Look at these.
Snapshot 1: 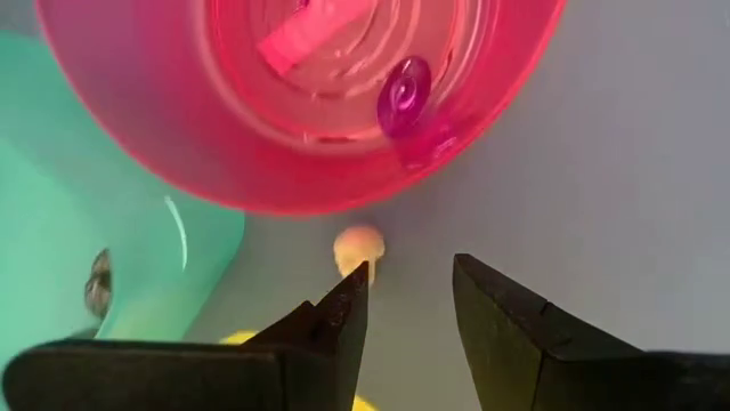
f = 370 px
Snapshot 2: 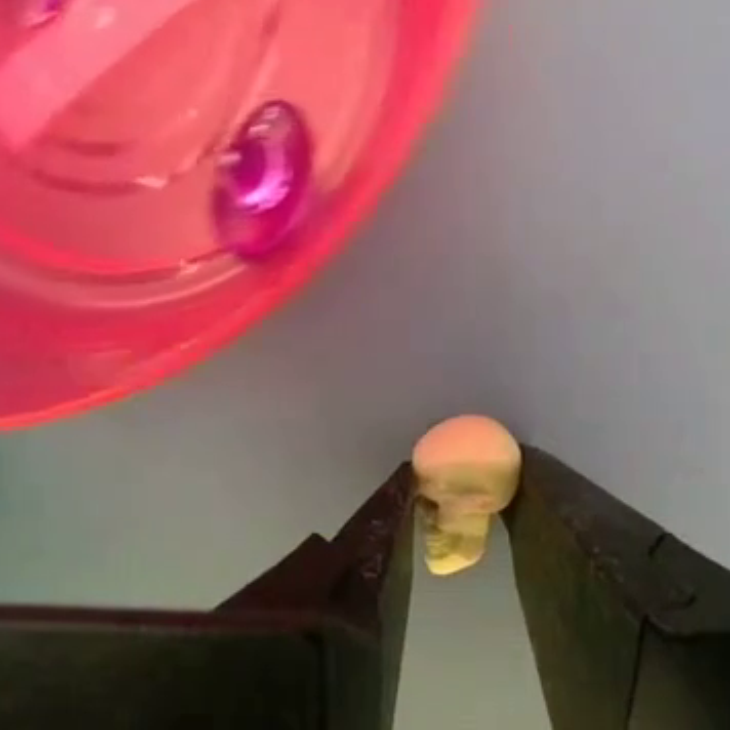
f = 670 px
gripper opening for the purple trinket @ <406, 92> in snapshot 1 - 1.4 cm.
